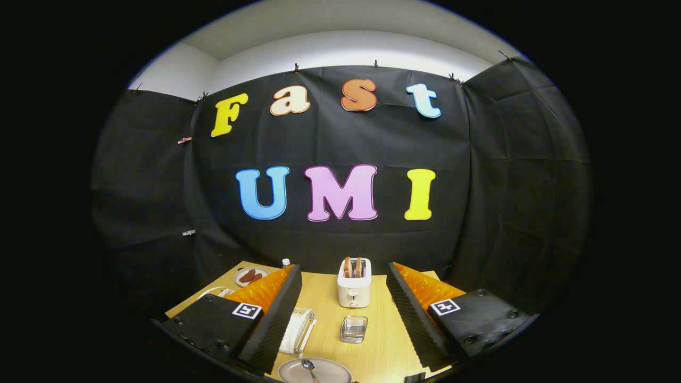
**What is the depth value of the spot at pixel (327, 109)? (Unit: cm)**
Around 80.0 centimetres.

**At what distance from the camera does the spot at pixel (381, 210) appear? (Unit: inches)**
I'd say 33.4 inches.

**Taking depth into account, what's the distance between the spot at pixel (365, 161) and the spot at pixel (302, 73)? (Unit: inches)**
My estimate is 29.8 inches.

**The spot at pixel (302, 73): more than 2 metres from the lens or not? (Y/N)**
N

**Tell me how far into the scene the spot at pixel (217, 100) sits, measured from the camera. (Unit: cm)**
78.2 centimetres from the camera.

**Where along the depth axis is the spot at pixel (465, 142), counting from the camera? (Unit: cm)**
It's 79.9 centimetres away.

